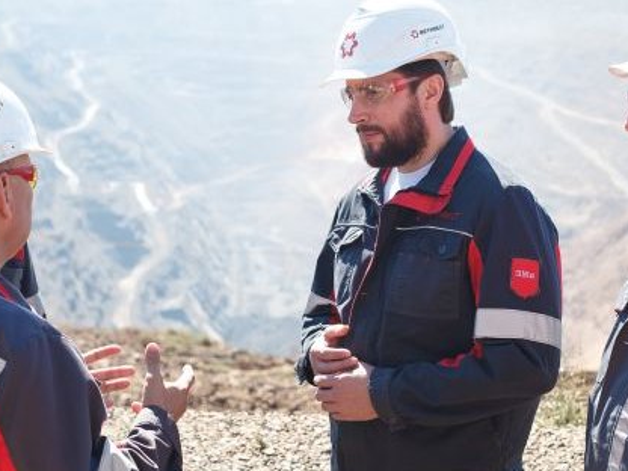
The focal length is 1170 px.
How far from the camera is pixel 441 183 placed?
3.82 m

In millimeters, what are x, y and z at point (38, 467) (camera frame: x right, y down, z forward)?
(-633, 533, 2681)

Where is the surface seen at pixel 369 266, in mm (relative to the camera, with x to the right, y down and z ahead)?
(183, 103, 3893)

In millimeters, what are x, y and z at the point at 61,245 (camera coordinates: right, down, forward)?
(-15753, 615, 73009)

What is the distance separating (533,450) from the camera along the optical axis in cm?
669

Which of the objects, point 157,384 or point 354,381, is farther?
point 354,381

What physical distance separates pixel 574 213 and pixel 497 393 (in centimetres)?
5867

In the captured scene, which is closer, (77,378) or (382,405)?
(77,378)

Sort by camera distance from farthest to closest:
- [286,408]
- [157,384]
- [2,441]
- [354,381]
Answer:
[286,408], [354,381], [157,384], [2,441]

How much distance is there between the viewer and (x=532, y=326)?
12.1ft

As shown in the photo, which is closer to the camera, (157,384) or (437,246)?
(157,384)

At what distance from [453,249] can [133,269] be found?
7510 centimetres

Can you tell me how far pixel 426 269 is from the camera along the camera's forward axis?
12.4 feet

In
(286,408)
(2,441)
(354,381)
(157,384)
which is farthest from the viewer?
(286,408)

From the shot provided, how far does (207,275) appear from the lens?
7758cm

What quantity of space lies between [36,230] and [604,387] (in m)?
75.1

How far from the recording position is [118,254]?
79744 millimetres

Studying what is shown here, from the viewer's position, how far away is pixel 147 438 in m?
3.02

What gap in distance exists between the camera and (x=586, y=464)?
344 cm

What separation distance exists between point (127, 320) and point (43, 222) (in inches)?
633

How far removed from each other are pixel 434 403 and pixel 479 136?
76.1m

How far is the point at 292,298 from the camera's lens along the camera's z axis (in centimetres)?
7349

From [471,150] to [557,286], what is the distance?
539 mm
